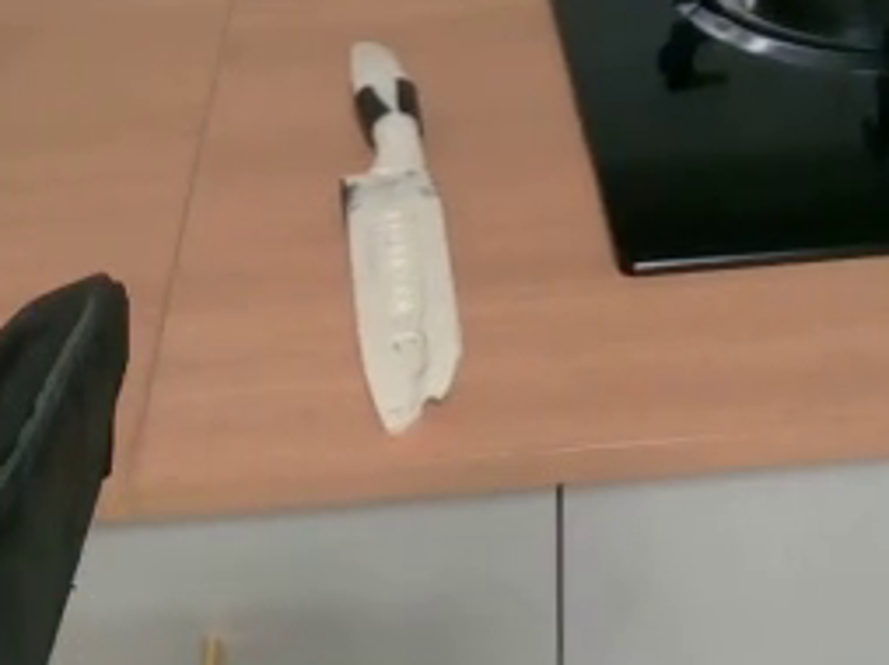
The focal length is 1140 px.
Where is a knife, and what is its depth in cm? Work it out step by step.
Pixel: (397, 225)
Edge pixels: (352, 241), (442, 229)
Size in pixels = √((442 − 352)² + (241 − 229)²) = 91 px
Physical size ≈ 3.8 cm
Depth = focal length × physical size / size in pixels = 1140 × 3.8 / 91 = 47.6 cm
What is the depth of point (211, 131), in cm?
56.7
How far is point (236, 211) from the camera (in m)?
0.513
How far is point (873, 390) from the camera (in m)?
0.409
